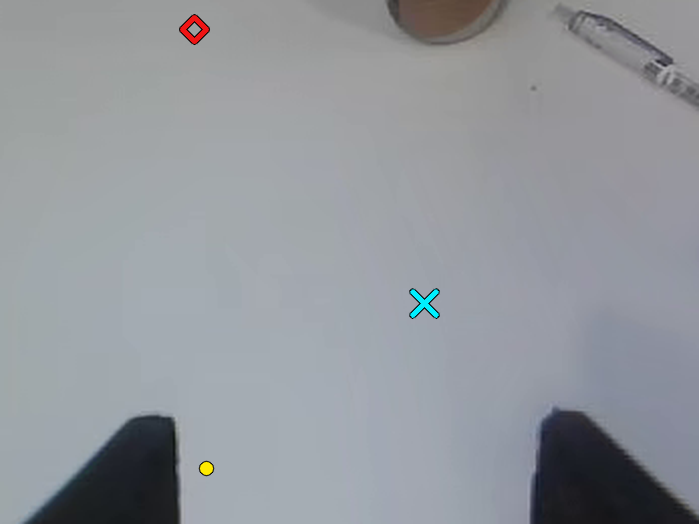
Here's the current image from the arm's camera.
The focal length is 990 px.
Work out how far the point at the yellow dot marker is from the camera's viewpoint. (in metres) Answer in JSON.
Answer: {"answer_m": 0.393}
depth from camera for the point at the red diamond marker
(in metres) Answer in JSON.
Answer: {"answer_m": 0.496}
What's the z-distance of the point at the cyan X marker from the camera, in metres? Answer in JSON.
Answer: {"answer_m": 0.411}
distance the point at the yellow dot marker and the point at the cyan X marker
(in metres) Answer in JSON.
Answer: {"answer_m": 0.110}
